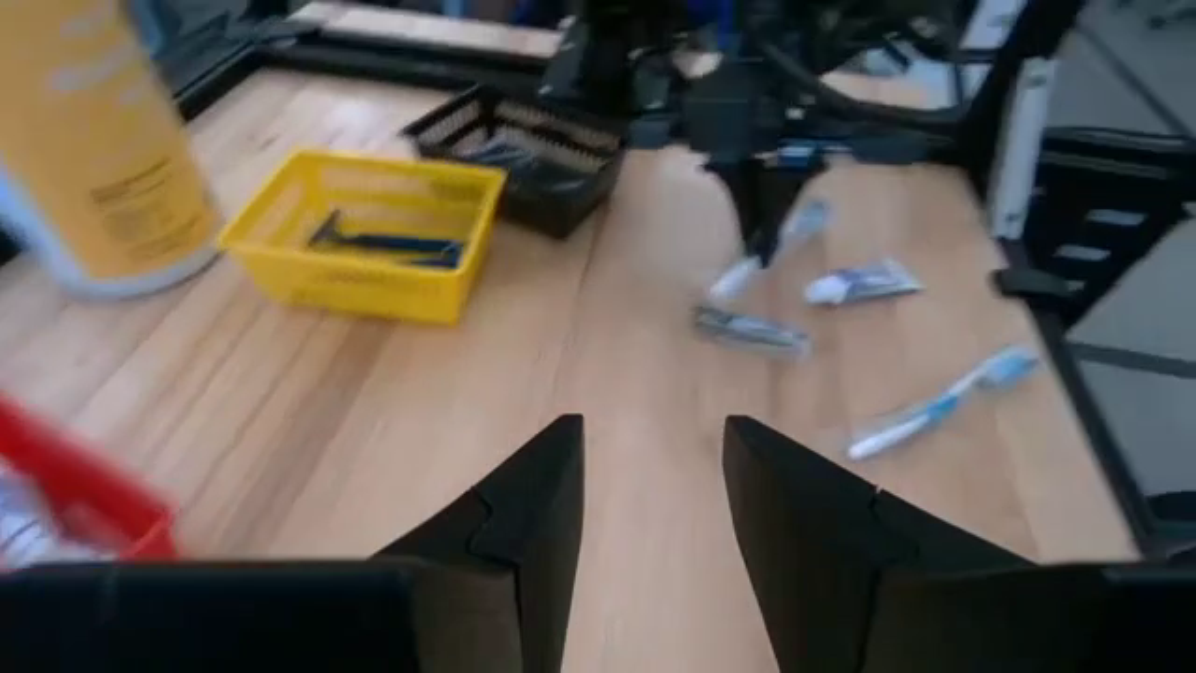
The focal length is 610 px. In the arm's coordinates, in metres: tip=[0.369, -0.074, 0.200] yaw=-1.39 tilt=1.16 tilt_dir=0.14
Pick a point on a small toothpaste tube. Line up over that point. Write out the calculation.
Small toothpaste tube: at (882, 279)
Spot straight below the gripper: below the picture
Gap right in the picture ≈ 0.212 m
Gap up in the picture ≈ 0.288 m
Picture right, in the arm's axes = (cos(yaw), sin(yaw)) = (cos(-1.39), sin(-1.39)) = (0.180, -0.984)
Picture up, in the arm's axes = (-sin(yaw), cos(yaw)) = (0.984, 0.180)
Move = gap right * picture right + gap up * picture up = 0.212 * (0.180, -0.984) + 0.288 * (0.984, 0.180) = (0.322, -0.157) m
Target = tip + move = (0.369, -0.074) + (0.322, -0.157) = (0.691, -0.231) m
Distance to move = sqrt(0.322^2 + (-0.157)^2) = 0.358 m
Lined up before the move (within 0.02 m)? 0.358 >= 0.02, so no
